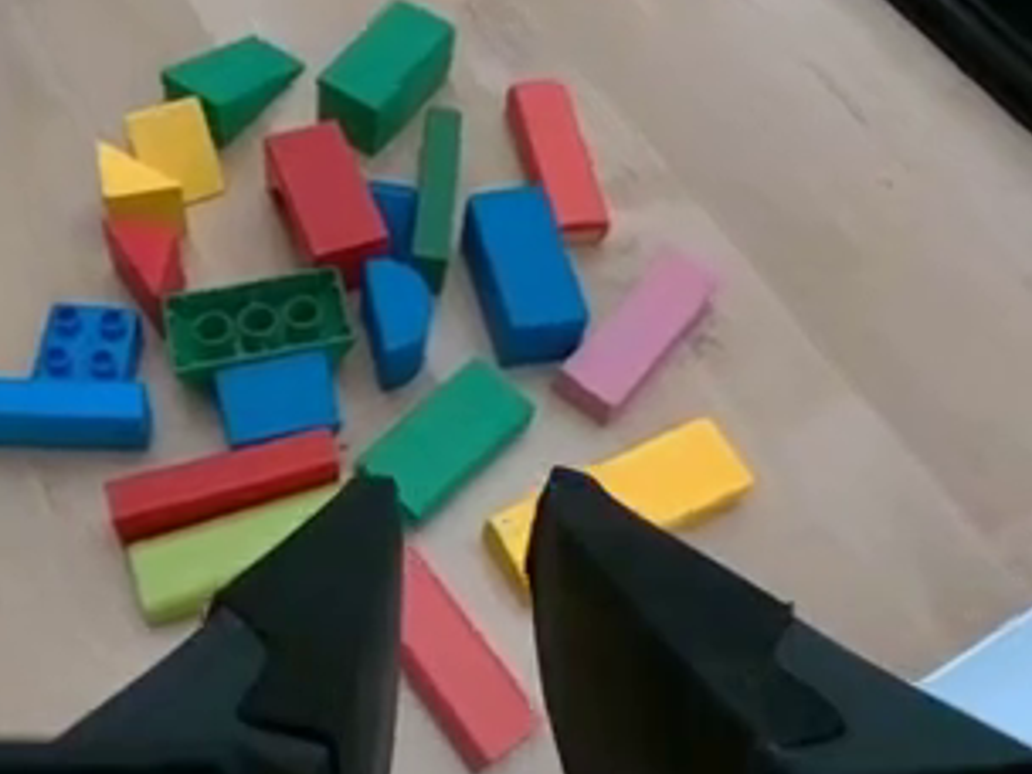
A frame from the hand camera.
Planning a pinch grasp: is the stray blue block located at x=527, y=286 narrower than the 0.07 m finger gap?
yes
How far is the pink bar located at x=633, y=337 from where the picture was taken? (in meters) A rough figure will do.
0.40 m
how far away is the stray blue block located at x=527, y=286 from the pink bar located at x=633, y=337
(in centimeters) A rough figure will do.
4 cm
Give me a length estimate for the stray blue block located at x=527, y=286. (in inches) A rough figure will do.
3 in
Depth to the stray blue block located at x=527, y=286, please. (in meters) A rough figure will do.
0.39 m
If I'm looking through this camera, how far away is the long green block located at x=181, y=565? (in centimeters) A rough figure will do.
35 cm
